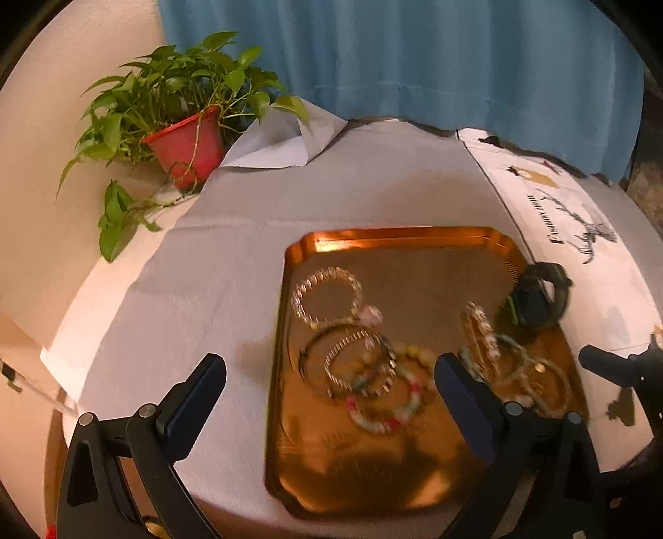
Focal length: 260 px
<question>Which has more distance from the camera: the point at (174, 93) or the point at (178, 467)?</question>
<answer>The point at (174, 93)</answer>
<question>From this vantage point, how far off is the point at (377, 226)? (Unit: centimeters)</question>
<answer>Approx. 28.5 centimeters</answer>
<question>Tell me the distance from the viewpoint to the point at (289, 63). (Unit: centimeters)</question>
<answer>Approx. 37.6 centimeters</answer>
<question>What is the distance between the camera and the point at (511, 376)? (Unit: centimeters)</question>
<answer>Approx. 15.5 centimeters</answer>
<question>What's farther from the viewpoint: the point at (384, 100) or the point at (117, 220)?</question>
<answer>The point at (384, 100)</answer>
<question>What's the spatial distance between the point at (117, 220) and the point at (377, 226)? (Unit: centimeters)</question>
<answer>Approx. 43.4 centimeters</answer>
